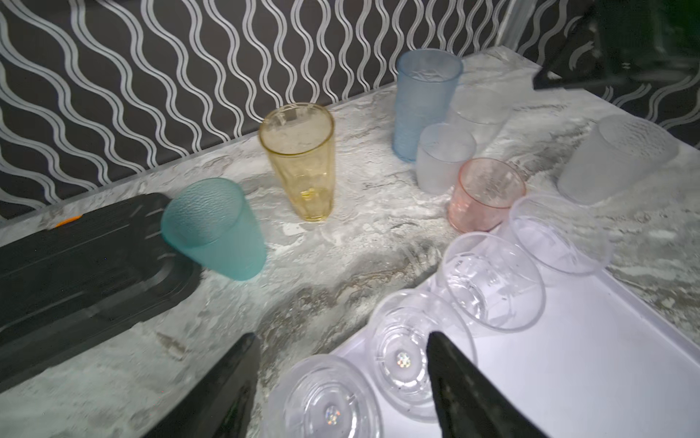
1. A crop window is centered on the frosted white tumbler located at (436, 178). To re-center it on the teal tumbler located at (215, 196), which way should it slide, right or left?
Left.
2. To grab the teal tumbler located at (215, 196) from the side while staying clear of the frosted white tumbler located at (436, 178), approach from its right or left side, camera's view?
Left.
